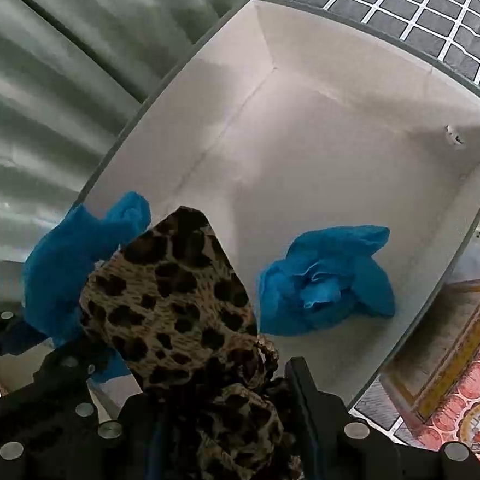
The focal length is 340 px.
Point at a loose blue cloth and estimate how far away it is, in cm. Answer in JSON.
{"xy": [326, 283], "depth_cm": 18.4}
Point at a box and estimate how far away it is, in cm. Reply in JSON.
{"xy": [340, 48], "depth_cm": 19.2}
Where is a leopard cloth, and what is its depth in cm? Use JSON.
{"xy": [187, 321], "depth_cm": 9.3}
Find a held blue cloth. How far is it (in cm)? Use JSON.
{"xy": [66, 267], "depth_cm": 13.6}
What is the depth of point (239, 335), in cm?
9.9
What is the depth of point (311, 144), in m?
0.260
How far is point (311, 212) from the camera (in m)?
0.258
